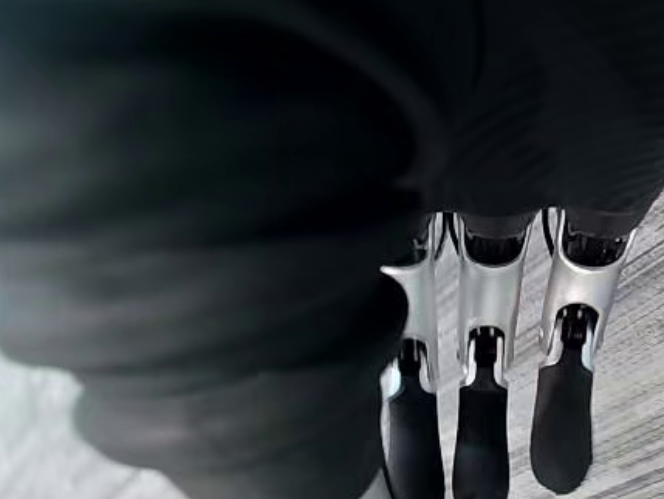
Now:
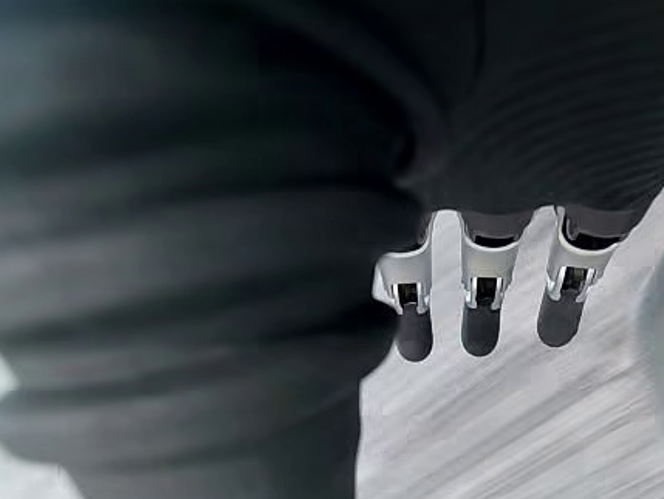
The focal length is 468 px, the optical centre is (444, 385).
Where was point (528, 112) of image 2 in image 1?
on the gripper
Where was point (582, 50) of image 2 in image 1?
on the gripper
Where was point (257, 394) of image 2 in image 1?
on the gripper
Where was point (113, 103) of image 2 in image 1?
on the gripper
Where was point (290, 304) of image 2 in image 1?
on the gripper
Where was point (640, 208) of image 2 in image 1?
on the gripper
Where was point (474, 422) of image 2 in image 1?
out of view
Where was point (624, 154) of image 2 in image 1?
on the gripper
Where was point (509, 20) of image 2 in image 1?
on the gripper
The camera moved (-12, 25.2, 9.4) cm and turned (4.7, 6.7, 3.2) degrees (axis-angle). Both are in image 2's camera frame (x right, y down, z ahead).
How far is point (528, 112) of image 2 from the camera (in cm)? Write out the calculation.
Match in image 1: it moves with the camera, so can't triangulate
Estimated depth ~ 7.1 cm
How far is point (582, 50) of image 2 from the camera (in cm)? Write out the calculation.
Match in image 1: it moves with the camera, so can't triangulate
Estimated depth ~ 6.2 cm
